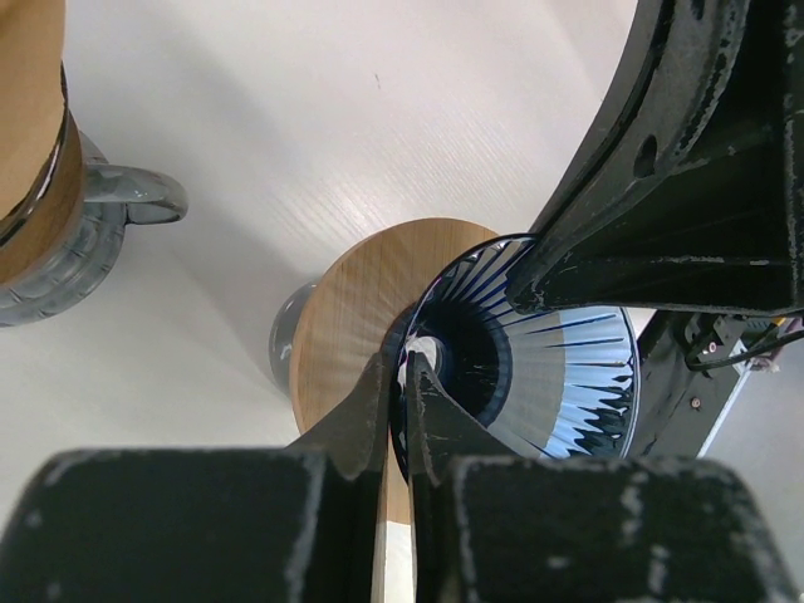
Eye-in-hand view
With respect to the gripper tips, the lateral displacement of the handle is 10.4cm left.
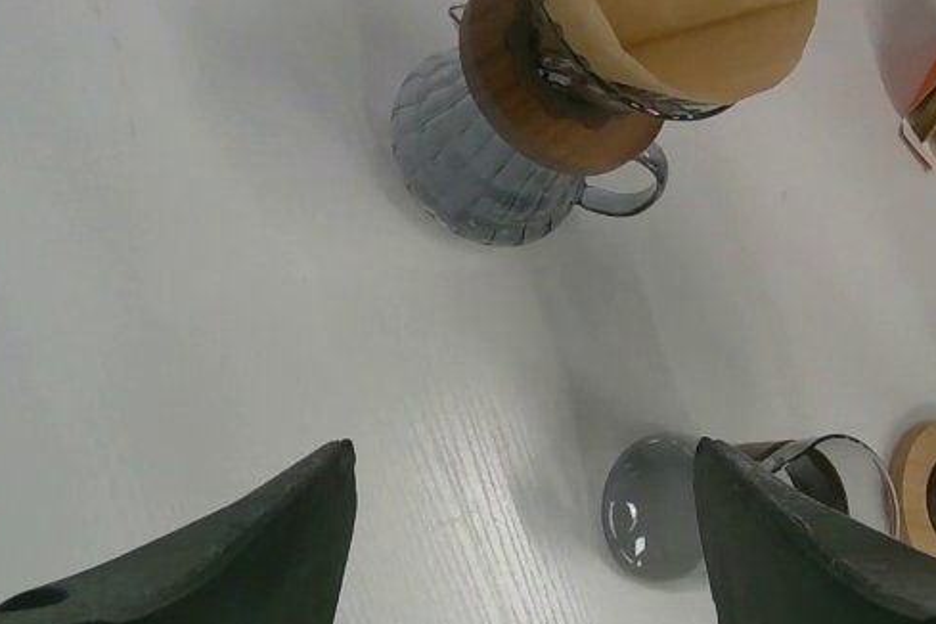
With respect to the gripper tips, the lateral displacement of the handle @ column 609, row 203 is 4.5cm right.
